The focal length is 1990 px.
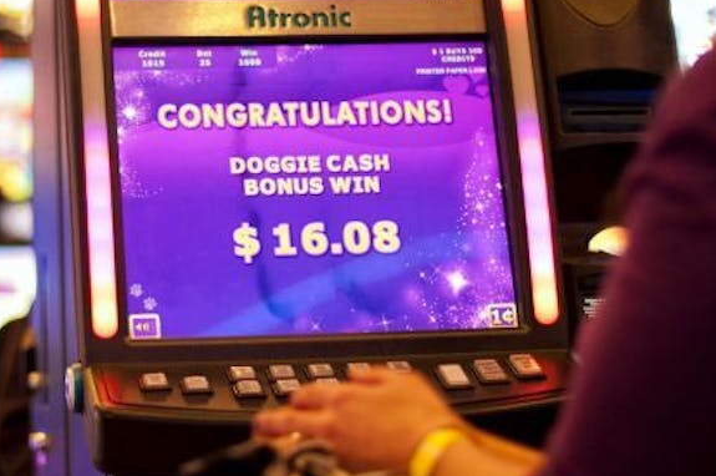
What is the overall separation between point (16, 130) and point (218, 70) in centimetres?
375

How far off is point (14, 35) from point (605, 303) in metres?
5.08

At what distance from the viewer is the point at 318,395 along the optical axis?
5.08 feet

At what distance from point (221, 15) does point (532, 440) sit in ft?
2.06

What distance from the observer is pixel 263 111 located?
2.41 metres

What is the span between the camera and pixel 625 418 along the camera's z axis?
49.0 inches

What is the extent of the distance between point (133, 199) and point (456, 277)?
0.41 m

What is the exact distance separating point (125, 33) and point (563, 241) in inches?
27.1

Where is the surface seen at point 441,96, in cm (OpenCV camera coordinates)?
(10, -18, 249)

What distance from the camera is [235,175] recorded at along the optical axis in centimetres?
238

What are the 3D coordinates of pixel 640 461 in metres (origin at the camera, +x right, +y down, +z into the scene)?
(0.17, 0.14, 1.25)

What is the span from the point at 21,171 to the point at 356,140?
377cm

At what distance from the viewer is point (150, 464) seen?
7.19ft

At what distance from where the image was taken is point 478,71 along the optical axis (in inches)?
98.7

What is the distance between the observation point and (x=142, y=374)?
2255 millimetres

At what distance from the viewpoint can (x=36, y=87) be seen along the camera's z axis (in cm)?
296

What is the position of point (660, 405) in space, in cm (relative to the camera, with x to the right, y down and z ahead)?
(18, 10, 124)

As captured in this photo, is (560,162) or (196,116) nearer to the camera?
(196,116)

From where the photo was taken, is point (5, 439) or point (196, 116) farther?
point (5, 439)

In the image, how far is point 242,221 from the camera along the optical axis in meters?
2.37

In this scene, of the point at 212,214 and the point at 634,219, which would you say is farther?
the point at 212,214

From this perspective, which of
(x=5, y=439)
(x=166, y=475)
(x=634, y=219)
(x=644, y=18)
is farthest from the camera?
(x=5, y=439)

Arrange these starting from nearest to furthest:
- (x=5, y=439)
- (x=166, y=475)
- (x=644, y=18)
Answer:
(x=166, y=475)
(x=644, y=18)
(x=5, y=439)
